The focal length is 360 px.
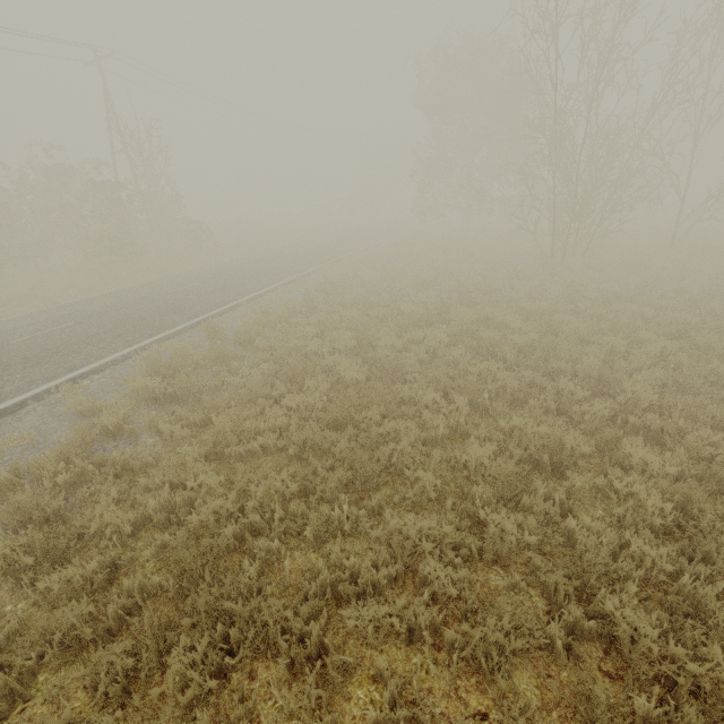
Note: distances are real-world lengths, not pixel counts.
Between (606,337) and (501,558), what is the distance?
741 cm

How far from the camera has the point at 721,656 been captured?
2654 mm

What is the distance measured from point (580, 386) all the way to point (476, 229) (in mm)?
29441

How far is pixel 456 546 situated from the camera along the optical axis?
420 centimetres

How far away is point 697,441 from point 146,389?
9.96 meters

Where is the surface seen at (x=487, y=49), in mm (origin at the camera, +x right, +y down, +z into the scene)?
(8568, -21440, 24812)

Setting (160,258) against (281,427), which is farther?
(160,258)

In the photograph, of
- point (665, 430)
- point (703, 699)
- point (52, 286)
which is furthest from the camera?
point (52, 286)

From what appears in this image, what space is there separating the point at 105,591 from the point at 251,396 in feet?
12.6

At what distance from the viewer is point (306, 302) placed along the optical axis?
40.0ft

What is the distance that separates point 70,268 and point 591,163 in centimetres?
2859

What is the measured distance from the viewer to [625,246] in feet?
66.2

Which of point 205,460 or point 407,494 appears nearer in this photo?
point 407,494

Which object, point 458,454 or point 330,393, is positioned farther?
point 330,393

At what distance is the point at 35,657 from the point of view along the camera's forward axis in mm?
3227

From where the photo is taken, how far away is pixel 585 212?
16.7m

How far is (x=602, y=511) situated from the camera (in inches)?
182

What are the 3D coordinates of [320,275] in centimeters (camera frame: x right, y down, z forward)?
(-205, -430, 1800)

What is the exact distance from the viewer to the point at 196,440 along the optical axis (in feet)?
20.9

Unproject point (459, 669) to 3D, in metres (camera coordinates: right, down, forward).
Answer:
(0.86, 2.69, 3.18)

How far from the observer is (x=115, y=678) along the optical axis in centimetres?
295

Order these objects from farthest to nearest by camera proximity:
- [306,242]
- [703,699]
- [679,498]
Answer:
1. [306,242]
2. [679,498]
3. [703,699]
